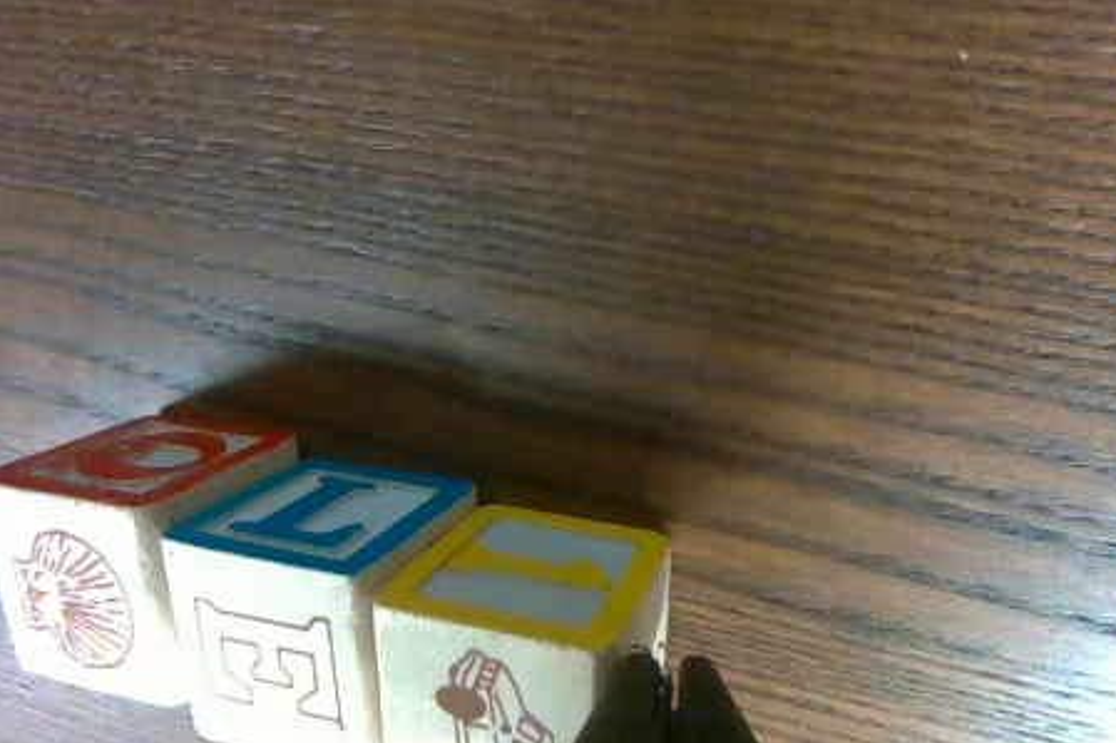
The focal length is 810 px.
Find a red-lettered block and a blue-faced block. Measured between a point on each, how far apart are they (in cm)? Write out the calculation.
Red-lettered block: at (83, 503), depth ≈ 10.3 cm
Blue-faced block: at (282, 560), depth ≈ 9.8 cm
Gap in the image plane ≈ 2.9 cm
Depth gap = 10.3 − 9.8 = 0.5 cm
Straight-line distance = √(gap in the image plane² + depth gap²) = √(2.9² + 0.5²) = 2.9 cm
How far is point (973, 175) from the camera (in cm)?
9.2
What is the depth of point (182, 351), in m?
0.130
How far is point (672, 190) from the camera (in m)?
0.102
